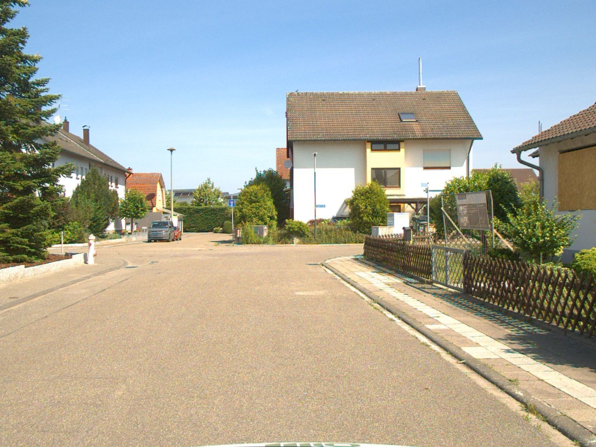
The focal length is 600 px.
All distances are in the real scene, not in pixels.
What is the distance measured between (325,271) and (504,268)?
784 centimetres

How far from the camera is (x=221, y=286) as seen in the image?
13137mm

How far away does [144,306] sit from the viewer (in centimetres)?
1022

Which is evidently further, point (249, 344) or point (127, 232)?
point (127, 232)

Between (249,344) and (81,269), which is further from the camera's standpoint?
(81,269)

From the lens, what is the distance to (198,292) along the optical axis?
12.1m

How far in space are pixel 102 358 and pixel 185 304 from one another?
4128 mm

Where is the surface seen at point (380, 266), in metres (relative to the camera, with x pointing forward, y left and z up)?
(18.21, -2.49, -1.22)

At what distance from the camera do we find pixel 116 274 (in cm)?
1682

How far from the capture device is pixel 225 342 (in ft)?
23.7

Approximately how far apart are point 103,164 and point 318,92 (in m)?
21.6

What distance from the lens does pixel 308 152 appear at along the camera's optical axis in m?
43.0

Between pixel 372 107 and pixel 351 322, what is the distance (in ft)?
127

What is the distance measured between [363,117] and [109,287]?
1313 inches

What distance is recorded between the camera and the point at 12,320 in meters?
9.01

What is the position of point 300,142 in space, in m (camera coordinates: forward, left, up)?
(42.94, -0.20, 5.51)

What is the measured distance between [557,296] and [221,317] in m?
5.31

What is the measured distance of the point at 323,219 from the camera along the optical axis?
39.1 meters

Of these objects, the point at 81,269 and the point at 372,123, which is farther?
the point at 372,123

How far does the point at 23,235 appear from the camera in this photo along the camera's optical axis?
1778cm

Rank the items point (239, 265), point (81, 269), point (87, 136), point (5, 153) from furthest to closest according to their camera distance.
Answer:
point (87, 136) > point (239, 265) > point (81, 269) > point (5, 153)

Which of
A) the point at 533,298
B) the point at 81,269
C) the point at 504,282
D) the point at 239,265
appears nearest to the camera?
the point at 533,298

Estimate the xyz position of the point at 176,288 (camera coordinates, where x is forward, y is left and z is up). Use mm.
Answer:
(12778, 2601, -1334)
